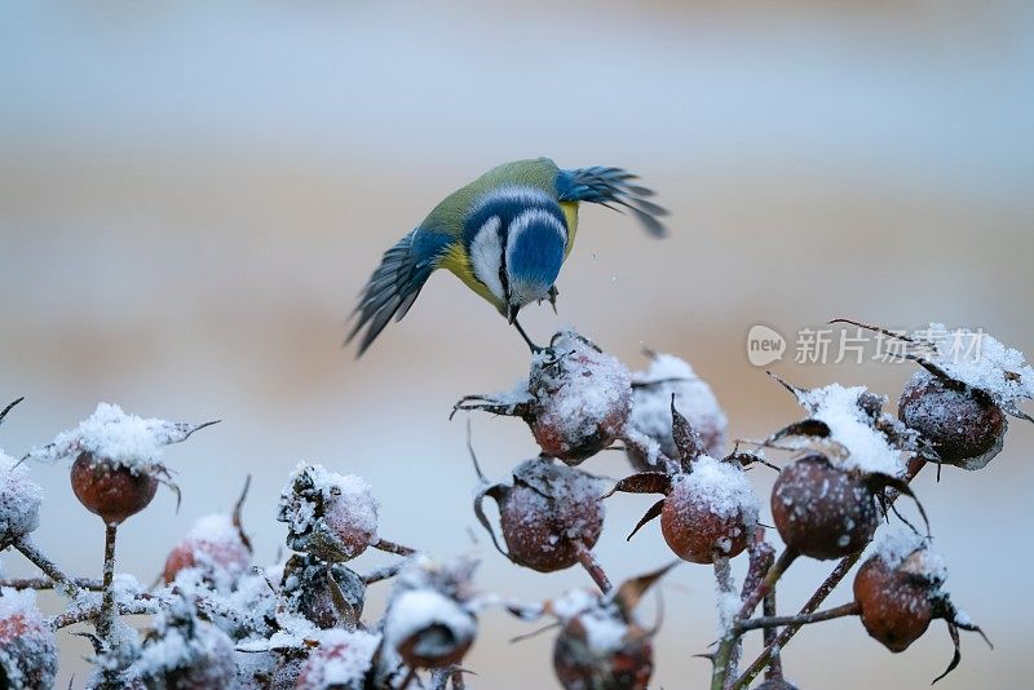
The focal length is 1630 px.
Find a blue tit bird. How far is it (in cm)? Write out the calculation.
Location: (498, 238)
Edge pixels: (353, 313), (635, 178)
Size in the image = sqrt((635 - 353)^2 + (313 - 178)^2) = 313 px
Real size ≈ 8.2 cm
Depth = focal length * real size / size in the image = 1630 * 8.2 / 313 = 42.7 cm
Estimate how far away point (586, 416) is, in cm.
24.4
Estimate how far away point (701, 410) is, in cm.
28.8
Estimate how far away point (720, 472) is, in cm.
24.1
